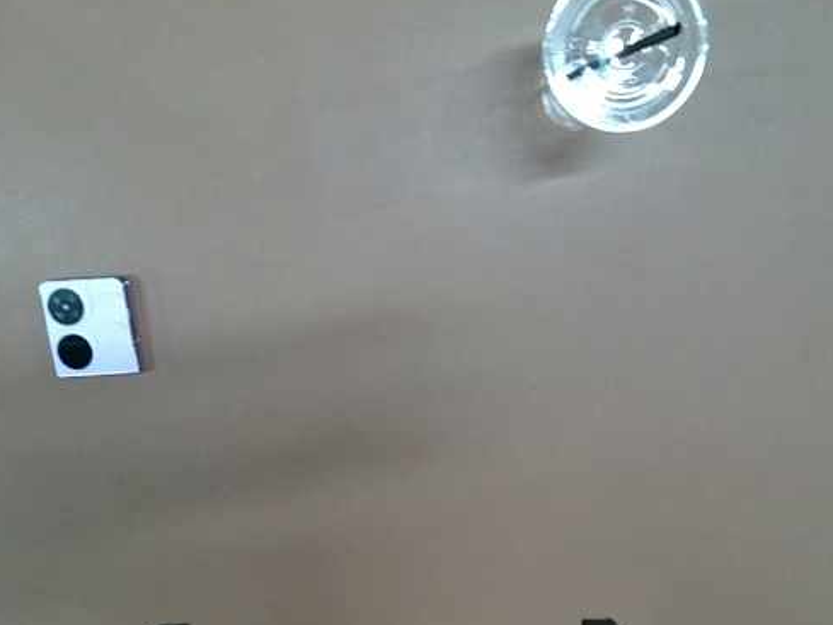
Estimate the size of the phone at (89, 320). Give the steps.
Real span: about 8.4 cm
Edges: (83, 279), (98, 375)
Span in the image = sqrt((98 - 83)^2 + (375 - 279)^2) = 97 px
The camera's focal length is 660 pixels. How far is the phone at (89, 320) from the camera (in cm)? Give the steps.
Depth = focal length * real span / span in the image = 660 * 8.4 / 97 = 57.2 cm
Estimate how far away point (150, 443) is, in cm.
61.2
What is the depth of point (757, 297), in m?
0.567
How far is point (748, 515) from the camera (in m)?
0.619
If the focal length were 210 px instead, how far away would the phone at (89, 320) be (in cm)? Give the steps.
Depth = focal length * real span / span in the image = 210 * 8.4 / 97 = 18.2 cm
